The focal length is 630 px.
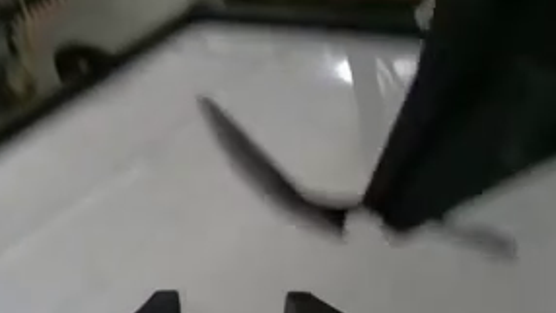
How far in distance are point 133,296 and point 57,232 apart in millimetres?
108

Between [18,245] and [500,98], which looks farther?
[18,245]

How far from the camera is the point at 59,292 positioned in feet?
1.27

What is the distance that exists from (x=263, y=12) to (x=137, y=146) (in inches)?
10.41

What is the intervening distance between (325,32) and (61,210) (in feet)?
1.09

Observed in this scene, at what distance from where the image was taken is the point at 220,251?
1.298 ft

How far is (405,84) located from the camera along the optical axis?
0.54m

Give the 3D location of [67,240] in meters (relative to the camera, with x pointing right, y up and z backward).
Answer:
(-0.152, -0.060, -0.433)

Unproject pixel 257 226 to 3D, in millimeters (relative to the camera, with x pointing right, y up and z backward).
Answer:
(-15, -46, -412)

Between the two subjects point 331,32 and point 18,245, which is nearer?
point 18,245

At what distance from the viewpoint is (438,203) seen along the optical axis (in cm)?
17.4

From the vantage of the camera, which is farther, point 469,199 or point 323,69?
point 323,69

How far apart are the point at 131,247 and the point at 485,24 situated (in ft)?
0.99

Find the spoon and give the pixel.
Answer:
(259,177)

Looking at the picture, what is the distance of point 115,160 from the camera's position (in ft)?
1.70

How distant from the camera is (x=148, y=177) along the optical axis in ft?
1.60

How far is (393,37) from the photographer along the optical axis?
62.1 cm

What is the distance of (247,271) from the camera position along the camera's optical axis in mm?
377
